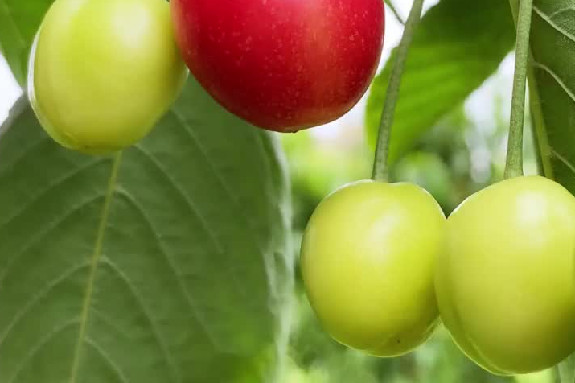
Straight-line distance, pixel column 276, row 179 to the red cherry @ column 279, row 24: 7.1cm.
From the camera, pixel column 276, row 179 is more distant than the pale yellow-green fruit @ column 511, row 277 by 8.1cm.
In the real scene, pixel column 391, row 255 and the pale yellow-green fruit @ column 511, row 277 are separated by 1.6cm, point to point.
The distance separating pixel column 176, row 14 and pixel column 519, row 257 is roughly 4.4cm.
